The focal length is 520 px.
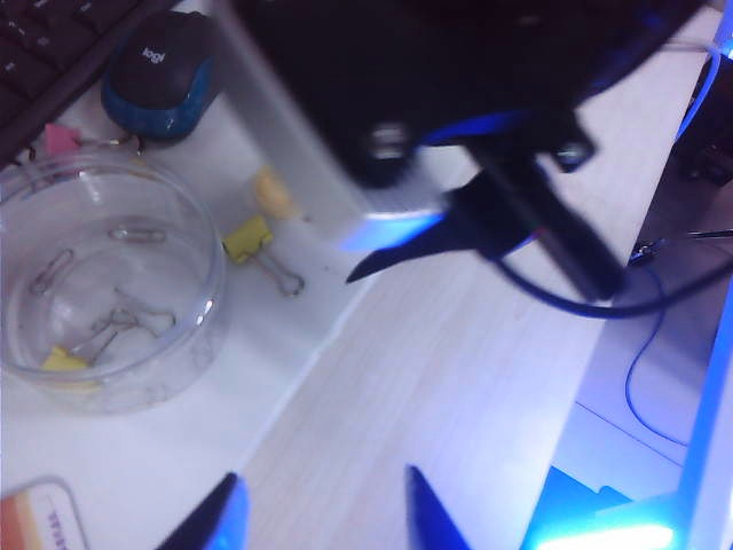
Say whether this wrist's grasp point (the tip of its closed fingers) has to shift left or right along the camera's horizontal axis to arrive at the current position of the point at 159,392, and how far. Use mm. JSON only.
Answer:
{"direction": "left", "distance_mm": 93}

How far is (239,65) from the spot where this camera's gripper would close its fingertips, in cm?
8.5

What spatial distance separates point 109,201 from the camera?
25.2 centimetres

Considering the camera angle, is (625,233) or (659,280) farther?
(659,280)

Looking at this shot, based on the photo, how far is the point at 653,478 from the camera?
1227mm

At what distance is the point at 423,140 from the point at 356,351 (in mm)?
231

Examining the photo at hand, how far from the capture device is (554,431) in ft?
1.11

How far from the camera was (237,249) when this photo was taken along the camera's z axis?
278mm

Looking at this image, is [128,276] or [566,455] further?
[566,455]

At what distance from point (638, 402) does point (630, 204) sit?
1.05 meters

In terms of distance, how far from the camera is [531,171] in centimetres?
18.1

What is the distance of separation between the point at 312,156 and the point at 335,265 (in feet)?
0.60

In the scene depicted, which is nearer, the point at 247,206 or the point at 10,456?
the point at 10,456

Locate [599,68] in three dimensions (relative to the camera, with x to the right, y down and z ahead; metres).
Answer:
(0.066, -0.061, 0.154)

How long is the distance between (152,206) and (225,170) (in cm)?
5.7

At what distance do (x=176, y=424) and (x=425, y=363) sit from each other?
15.9 centimetres

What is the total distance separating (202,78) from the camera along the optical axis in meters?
0.29

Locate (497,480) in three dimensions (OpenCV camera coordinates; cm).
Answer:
(7.4, 12.5, 32.0)

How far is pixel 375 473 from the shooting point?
308 millimetres

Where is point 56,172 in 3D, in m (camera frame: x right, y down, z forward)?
(-0.135, -0.044, 0.220)

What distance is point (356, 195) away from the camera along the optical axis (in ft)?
0.38

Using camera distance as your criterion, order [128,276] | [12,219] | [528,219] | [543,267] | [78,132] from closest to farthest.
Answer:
[528,219] < [12,219] < [128,276] < [78,132] < [543,267]

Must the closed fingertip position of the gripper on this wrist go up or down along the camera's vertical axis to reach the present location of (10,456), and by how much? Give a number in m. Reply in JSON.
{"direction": "down", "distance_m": 0.041}

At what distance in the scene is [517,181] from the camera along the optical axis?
178 millimetres

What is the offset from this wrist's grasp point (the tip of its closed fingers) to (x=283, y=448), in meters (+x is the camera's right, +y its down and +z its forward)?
(-0.045, 0.062, 0.209)

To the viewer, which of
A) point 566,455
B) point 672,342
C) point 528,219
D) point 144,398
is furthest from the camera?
point 672,342

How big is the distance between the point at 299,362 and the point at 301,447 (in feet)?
0.22
